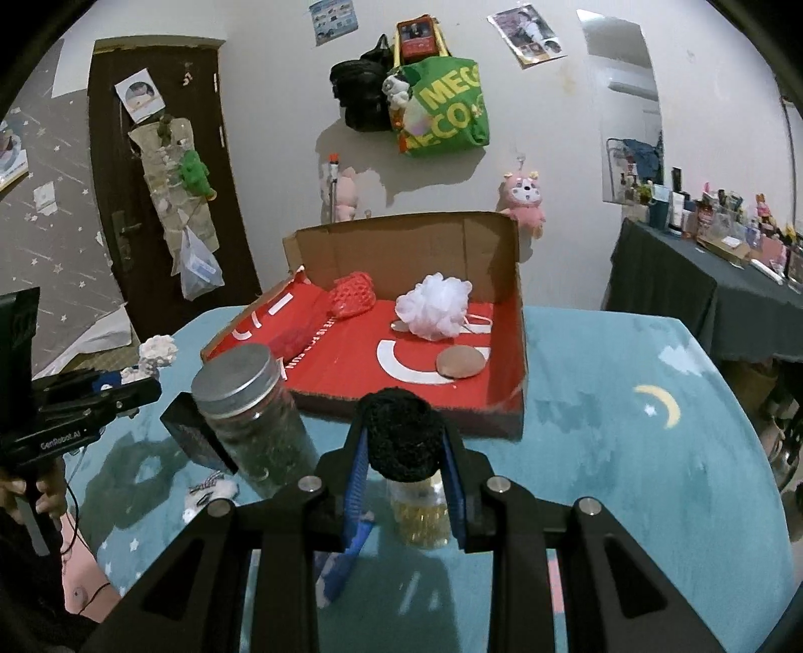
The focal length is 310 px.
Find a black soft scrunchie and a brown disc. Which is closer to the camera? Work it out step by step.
Black soft scrunchie: at (405, 429), depth ≈ 10.9 cm
Brown disc: at (461, 361), depth ≈ 32.6 cm
Depths: 10.9 < 32.6
Closer to the camera: black soft scrunchie
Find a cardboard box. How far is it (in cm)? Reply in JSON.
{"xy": [355, 356], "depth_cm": 37.0}
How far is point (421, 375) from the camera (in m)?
0.326
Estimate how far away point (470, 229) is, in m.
0.394
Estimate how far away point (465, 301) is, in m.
0.361
